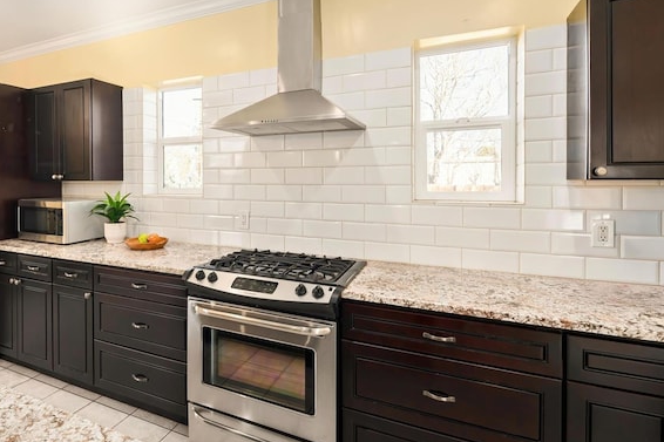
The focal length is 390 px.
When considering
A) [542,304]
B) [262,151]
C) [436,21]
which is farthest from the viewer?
[262,151]

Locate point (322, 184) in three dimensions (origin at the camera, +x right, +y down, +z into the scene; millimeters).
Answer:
(-69, -241, 2576)

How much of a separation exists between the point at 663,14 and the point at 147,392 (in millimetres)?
3151

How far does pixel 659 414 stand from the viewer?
1.34 metres

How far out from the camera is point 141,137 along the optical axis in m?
3.17

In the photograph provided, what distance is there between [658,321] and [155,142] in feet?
11.2

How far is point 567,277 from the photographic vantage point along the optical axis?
2.08 meters

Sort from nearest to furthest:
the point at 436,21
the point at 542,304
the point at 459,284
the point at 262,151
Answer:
the point at 542,304, the point at 459,284, the point at 436,21, the point at 262,151

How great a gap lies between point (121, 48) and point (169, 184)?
3.98ft

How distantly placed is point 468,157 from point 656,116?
897 millimetres

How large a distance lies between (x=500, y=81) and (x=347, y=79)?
0.90 meters

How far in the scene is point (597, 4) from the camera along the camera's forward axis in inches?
66.8

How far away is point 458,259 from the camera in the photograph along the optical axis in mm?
2277

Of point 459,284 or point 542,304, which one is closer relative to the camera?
point 542,304

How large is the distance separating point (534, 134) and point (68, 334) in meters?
3.17

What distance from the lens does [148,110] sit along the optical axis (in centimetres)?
319

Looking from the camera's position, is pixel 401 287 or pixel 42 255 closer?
pixel 401 287

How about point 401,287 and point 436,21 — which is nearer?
point 401,287

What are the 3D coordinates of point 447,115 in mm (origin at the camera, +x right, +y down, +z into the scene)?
(704, -646, 2412)

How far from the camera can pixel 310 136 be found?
2.58 m

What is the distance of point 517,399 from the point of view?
1.50 m

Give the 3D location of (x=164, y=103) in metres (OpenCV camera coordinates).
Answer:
(-1.43, -1.00, 3.27)

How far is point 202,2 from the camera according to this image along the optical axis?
9.26ft
